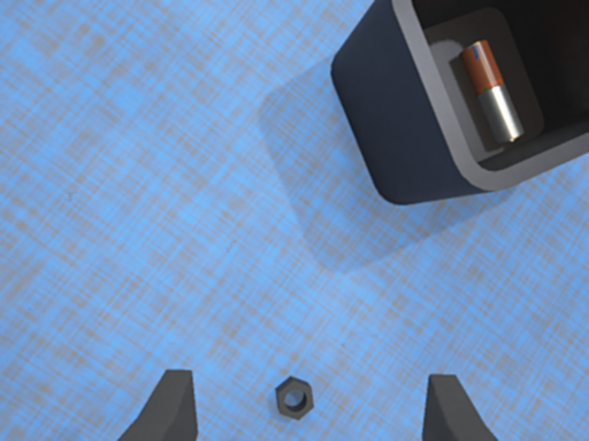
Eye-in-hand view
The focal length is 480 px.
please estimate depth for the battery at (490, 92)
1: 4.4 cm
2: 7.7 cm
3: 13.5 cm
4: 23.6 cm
4
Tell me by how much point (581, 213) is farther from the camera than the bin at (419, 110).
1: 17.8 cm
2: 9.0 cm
2
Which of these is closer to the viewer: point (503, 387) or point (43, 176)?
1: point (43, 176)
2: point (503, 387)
1
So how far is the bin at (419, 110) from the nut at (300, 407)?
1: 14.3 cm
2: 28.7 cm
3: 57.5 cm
1
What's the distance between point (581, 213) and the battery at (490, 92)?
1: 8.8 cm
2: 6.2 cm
1
